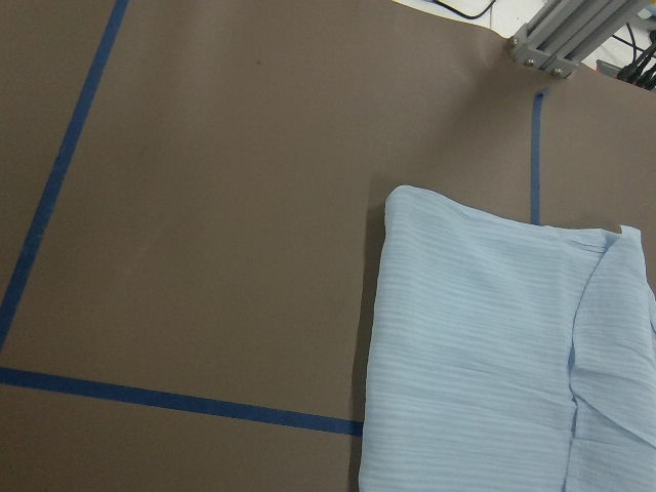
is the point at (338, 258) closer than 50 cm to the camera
Yes.

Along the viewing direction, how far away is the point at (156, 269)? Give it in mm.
About 341 mm.

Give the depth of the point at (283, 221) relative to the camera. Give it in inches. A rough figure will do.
About 15 in.

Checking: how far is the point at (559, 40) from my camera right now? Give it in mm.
About 454 mm.

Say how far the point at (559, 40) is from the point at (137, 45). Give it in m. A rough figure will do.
About 0.38 m.

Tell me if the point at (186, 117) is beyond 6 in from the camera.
Yes.

